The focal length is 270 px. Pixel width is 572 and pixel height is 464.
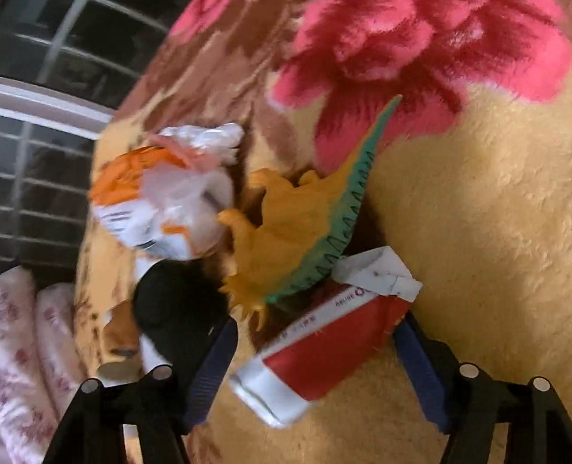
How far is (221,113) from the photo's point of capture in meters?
0.19

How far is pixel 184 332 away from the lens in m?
0.13

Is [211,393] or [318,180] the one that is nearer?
[211,393]

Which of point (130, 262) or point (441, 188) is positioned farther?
point (130, 262)

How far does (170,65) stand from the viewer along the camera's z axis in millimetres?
299

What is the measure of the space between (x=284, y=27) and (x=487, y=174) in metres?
0.18

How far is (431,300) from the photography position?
0.305 ft

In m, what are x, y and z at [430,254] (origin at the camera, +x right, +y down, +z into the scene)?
(0.056, 0.008, 0.096)

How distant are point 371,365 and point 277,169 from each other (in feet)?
0.37

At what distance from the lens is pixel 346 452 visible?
0.321 ft

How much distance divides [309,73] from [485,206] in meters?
0.12

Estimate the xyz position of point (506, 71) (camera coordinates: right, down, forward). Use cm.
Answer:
(9.6, -7.7, 7.7)

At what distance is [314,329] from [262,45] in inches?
8.13

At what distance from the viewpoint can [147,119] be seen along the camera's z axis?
0.30m

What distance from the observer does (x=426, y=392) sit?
6.7 centimetres

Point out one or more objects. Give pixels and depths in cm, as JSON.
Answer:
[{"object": "black cloth", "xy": [171, 302], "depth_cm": 13.2}, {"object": "crumpled orange-white wrapper", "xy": [162, 209], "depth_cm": 12.4}, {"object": "yellow plush blanket", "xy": [512, 252], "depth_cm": 7.4}, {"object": "orange toy dinosaur", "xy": [295, 226], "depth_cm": 10.8}]

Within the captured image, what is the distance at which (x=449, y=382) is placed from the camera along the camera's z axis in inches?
2.33

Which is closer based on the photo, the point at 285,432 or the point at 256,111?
the point at 285,432
